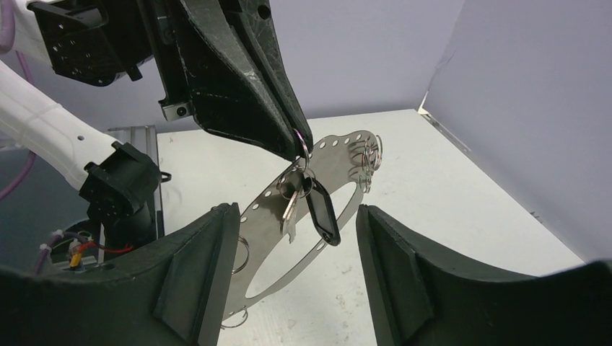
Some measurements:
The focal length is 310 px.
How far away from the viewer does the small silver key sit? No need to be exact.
Roughly 16 cm
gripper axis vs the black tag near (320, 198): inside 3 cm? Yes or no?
Yes
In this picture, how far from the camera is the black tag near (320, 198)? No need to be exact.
Roughly 15 cm
